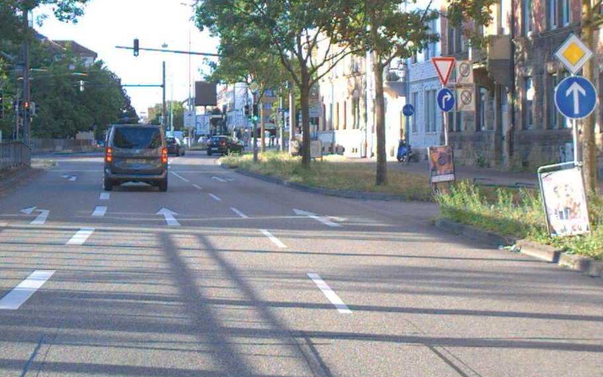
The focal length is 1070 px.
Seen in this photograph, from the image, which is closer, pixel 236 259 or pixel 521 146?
pixel 236 259

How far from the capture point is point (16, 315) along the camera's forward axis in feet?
30.4

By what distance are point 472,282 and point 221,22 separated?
27615 mm

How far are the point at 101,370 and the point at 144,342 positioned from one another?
929 millimetres

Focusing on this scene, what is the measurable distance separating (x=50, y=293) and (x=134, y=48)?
1672 inches

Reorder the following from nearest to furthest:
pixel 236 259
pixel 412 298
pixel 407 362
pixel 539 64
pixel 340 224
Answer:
pixel 407 362, pixel 412 298, pixel 236 259, pixel 340 224, pixel 539 64

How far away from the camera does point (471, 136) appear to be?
160 ft

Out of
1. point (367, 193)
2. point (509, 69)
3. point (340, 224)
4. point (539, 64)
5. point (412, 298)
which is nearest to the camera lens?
point (412, 298)

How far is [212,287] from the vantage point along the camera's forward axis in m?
11.4

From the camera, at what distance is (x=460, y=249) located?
16.2 metres

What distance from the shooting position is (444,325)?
30.8 ft

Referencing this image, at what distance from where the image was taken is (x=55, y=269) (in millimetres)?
12622

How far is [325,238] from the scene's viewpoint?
56.8ft

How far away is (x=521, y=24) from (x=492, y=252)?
1147 inches

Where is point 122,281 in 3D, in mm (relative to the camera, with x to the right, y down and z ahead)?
(-1952, 969, 11622)

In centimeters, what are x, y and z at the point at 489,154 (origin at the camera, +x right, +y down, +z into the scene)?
(801, -143, 4684)

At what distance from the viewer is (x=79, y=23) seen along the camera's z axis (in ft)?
135

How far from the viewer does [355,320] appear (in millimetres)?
9556

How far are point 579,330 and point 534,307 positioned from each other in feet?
4.17

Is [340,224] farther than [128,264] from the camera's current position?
Yes

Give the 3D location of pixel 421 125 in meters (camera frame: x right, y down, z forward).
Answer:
(6.23, -3.15, 56.89)

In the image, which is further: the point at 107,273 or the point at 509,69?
the point at 509,69

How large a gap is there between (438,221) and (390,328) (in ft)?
38.1
